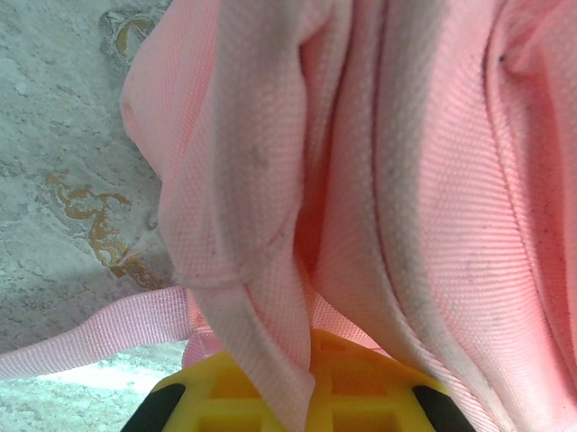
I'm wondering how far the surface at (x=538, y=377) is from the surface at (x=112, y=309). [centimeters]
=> About 12.5 centimeters.
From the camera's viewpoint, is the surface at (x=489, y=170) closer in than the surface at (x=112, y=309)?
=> yes
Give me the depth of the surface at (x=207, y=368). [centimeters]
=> Roughly 7.0 centimeters from the viewpoint.
